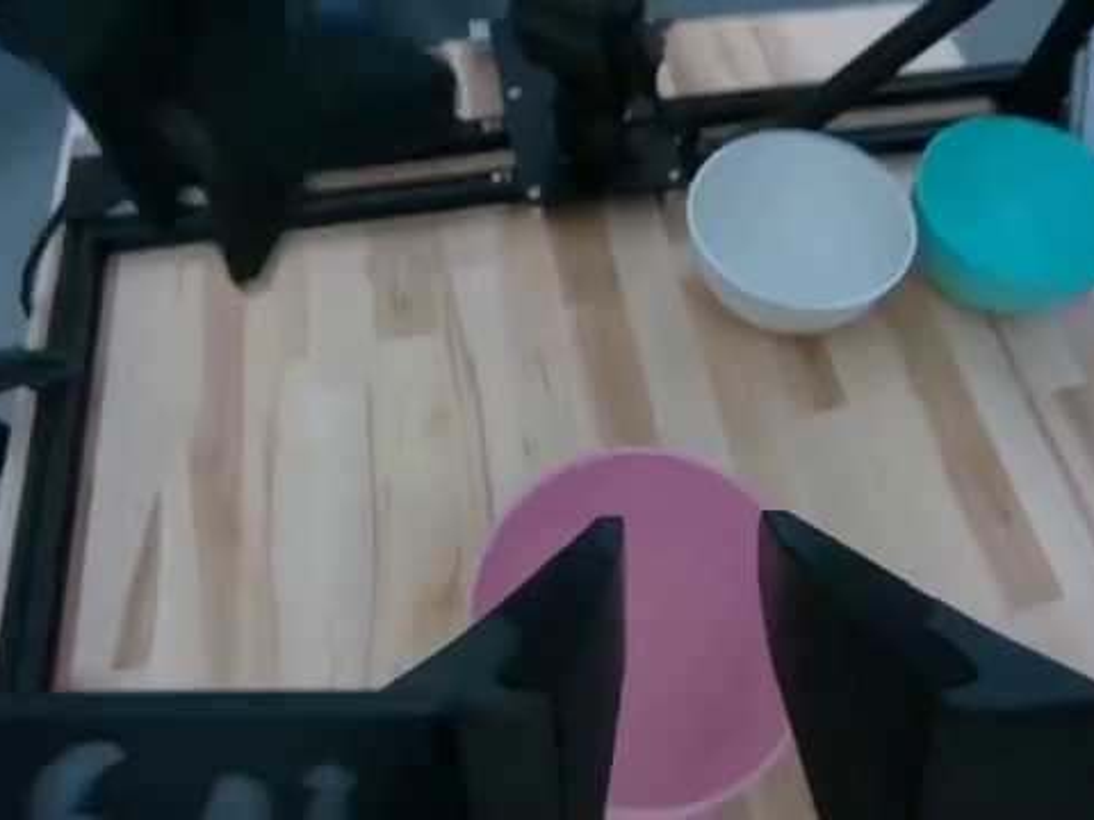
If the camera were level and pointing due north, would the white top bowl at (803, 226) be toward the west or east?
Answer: east
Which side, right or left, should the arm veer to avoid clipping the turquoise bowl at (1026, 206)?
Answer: left
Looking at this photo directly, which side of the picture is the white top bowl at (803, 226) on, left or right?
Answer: right
